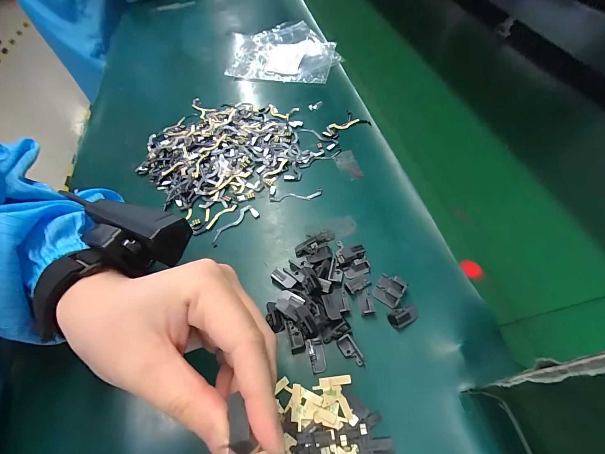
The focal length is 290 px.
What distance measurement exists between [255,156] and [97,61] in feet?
2.587

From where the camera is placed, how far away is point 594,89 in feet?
1.877

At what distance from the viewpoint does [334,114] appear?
0.380m

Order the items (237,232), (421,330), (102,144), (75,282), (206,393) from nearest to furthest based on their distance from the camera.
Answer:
(206,393) → (75,282) → (421,330) → (237,232) → (102,144)

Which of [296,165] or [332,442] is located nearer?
[332,442]

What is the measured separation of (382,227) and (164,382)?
0.204 meters

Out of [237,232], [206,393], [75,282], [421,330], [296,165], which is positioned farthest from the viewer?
[296,165]

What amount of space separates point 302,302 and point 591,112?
773mm

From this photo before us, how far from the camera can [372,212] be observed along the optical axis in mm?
280

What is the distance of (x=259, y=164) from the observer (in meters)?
0.324

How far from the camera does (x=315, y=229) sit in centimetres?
27.3

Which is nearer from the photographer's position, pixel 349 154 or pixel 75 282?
pixel 75 282

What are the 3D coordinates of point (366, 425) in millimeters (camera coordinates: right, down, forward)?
(41, 127, 187)

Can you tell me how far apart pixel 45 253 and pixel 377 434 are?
243 mm

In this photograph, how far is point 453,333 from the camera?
21.3 cm

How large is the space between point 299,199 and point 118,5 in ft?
2.419

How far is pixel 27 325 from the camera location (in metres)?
0.188

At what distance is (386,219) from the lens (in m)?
0.271

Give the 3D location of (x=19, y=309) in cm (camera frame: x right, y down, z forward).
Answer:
(-18.0, 5.2, 18.6)

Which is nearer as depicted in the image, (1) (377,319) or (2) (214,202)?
(1) (377,319)

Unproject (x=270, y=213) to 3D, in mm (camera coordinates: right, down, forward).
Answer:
(-32, -13, 290)

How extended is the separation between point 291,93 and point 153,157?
19.8cm

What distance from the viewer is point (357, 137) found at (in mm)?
343
